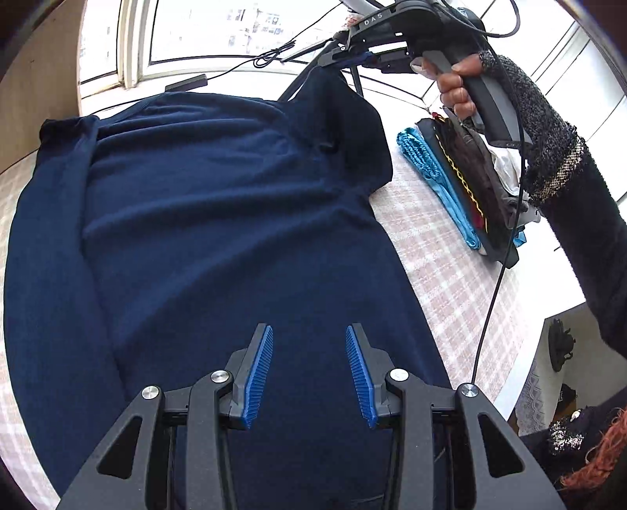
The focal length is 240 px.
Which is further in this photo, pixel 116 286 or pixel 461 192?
pixel 461 192

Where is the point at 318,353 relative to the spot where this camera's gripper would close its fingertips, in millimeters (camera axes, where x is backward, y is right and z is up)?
(-34, 6, -29)

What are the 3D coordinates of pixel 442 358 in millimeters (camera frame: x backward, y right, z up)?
(-210, 139, -99)

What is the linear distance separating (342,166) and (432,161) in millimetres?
193

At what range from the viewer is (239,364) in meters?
0.080

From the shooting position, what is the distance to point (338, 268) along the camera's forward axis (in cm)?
20.1

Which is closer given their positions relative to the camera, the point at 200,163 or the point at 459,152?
the point at 200,163

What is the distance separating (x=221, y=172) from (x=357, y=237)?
0.143 m

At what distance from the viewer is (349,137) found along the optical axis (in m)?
0.254

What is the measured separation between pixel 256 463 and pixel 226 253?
0.499ft

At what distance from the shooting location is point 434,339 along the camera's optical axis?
20.7 cm

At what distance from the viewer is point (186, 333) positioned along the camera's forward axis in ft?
0.451

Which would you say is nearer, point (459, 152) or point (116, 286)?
point (116, 286)

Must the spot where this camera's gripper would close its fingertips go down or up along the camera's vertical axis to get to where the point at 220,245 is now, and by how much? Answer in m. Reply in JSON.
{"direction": "up", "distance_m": 0.049}

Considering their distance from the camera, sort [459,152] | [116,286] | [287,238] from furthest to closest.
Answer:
1. [459,152]
2. [287,238]
3. [116,286]

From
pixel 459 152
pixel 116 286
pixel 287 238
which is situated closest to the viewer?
pixel 116 286

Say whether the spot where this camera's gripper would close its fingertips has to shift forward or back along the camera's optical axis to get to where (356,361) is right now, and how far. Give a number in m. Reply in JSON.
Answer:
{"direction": "back", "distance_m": 0.042}

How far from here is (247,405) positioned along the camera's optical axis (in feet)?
0.207

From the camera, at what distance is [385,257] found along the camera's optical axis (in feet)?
0.745

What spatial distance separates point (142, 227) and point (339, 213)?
177 mm

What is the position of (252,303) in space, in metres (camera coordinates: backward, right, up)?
(-0.164, -0.041, -0.027)

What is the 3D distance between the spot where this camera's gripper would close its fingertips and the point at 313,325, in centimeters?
4.3

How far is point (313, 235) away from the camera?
20.5 cm

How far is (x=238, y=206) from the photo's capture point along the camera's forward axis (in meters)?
0.190

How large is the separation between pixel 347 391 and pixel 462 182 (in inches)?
13.85

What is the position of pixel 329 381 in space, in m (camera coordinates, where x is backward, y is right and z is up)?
(-0.158, 0.014, -0.085)

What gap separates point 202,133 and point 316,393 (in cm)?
26.8
